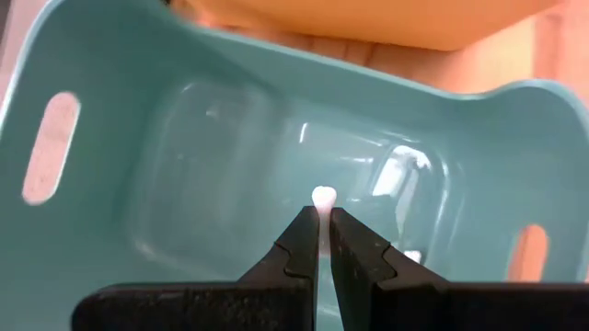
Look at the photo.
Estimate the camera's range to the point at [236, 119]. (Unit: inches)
It's roughly 7 inches from the lens.

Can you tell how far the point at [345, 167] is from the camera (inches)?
I'd say 7 inches.

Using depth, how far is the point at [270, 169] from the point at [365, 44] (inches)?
roughly 4 inches

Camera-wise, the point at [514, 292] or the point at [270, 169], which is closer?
Should be the point at [514, 292].

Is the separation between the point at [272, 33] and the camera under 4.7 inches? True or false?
False

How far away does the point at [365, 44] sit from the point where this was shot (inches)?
Close to 7 inches.

